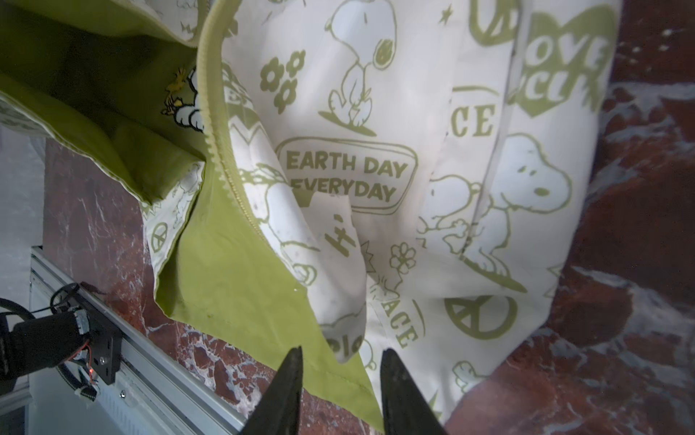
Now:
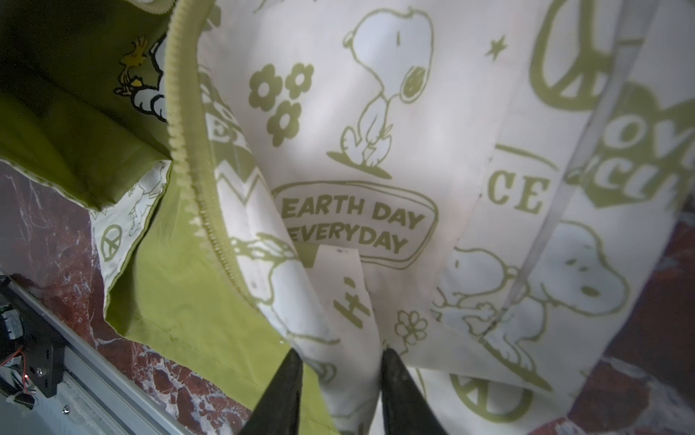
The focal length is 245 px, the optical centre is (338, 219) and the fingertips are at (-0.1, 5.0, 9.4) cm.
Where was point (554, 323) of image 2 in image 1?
[516, 226]
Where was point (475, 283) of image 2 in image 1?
[448, 204]
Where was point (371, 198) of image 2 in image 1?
[361, 154]
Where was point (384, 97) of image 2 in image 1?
[360, 65]
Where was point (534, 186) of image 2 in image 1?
[484, 113]
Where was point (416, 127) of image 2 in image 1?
[391, 90]
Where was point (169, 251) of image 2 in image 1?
[205, 235]
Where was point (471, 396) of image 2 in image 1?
[465, 321]
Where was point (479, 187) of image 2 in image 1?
[445, 127]
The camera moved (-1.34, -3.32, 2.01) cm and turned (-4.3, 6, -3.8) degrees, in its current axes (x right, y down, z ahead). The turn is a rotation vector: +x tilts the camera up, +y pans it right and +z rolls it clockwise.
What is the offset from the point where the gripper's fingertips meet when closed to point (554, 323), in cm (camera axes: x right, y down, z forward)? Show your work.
In image 1: (516, 226)
Lens distortion: small
Corrected for the turn = (516, 226) rotated by (4.3, -6, 3.8) degrees = (479, 218)
Disparity in y = 218 - 323 = -105 px
Pixels from centre = 218 - 219 = -1 px
Depth = (focal length · move down - pixels from centre · move ahead) / disparity = (245 · (-3.32) - (-1) · 2.01) / (-105) = (-813.4 - (-2.01)) / (-105) = -811.39 / (-105) = 7.7 cm
Right of the camera ≈ 6.8 cm
Down from the camera ≈ 3.1 cm
Offset = (right, down, depth) - fingertips = (6.8, 3.1, 7.7) - (-0.1, 5.0, 9.4) = (6.9, -1.9, -1.7) cm
Between the fingers? no
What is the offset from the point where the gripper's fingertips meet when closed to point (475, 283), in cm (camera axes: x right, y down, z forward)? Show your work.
In image 1: (448, 204)
Lens distortion: small
Corrected for the turn = (448, 204) rotated by (4.3, -6, 3.8) degrees = (420, 193)
Disparity in y = 193 - 283 = -90 px
Pixels from centre = 193 - 219 = -26 px
Depth = (focal length · move down - pixels from centre · move ahead) / disparity = (245 · (-3.32) - (-26) · 2.01) / (-90) = (-813.4 - (-52.26)) / (-90) = -761.14 / (-90) = 8.5 cm
Right of the camera = (x - centre x) · depth / focal length = (475 - 338) · 8.5 / 245 = 4.8 cm
Down from the camera = (y - centre y) · depth / focal length = (283 - 219) · 8.5 / 245 = 2.2 cm
Offset = (right, down, depth) - fingertips = (4.8, 2.2, 8.5) - (-0.1, 5.0, 9.4) = (4.9, -2.8, -0.9) cm
Between the fingers? no
